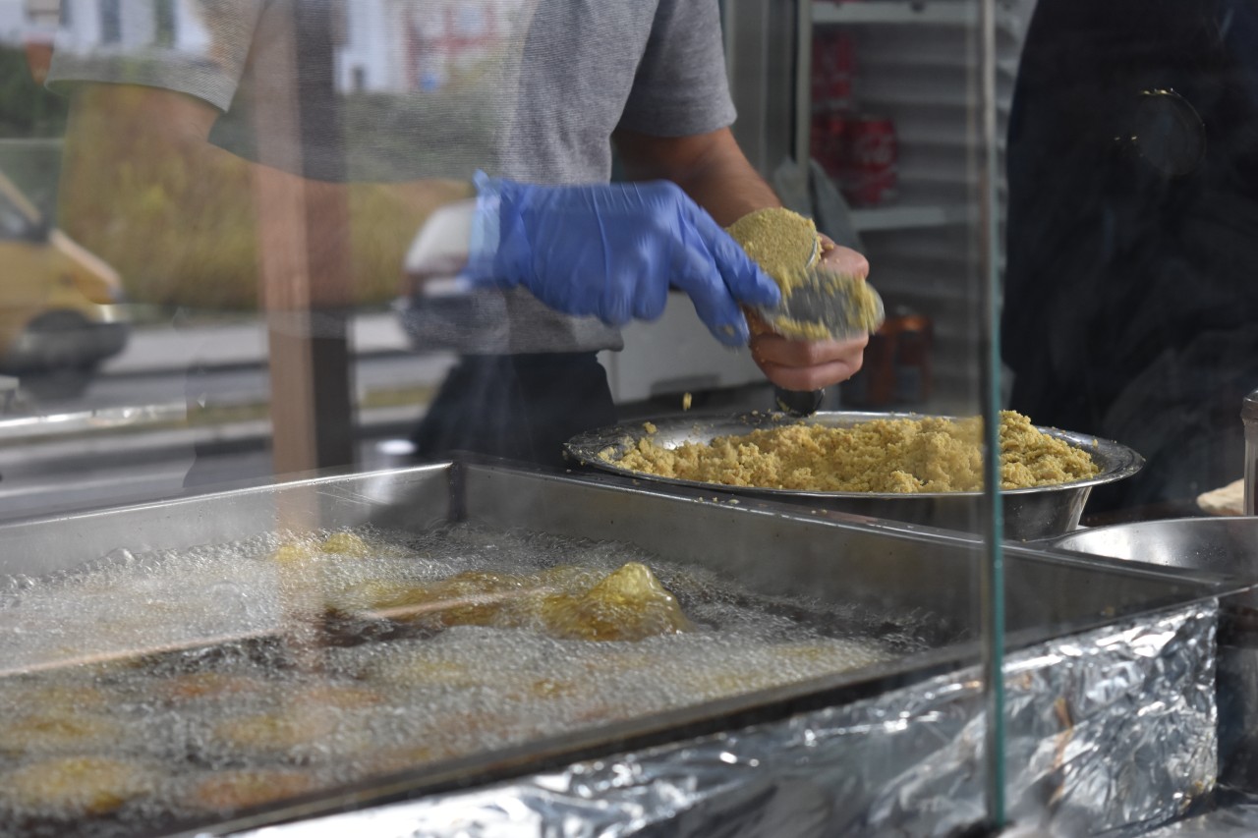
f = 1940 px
Edge to edge, the blue latex glove spans 9cm.
Based on the photo, the length of the metal serving bowl at (x=892, y=506) is estimated at 36cm.
The estimated distance from the metal serving bowl at (x=892, y=506) to the blue latex glove at (x=613, y=253) is 25cm.
